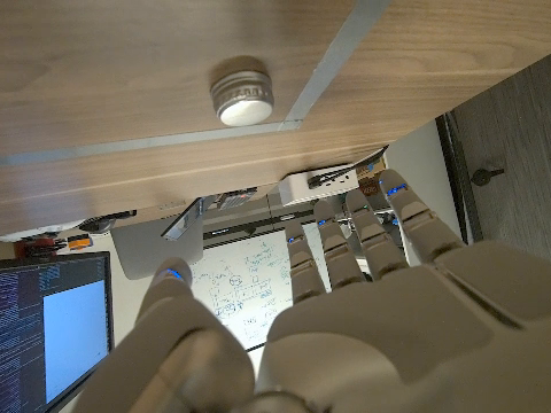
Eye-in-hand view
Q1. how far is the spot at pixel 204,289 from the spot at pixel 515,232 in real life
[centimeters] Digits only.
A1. 193.8

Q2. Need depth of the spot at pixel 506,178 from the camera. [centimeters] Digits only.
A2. 126.7

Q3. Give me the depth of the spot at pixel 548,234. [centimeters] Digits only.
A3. 113.3

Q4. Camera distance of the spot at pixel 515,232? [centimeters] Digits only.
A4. 126.0

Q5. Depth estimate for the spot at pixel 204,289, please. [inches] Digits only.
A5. 74.0

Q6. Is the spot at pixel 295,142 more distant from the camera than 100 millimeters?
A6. yes

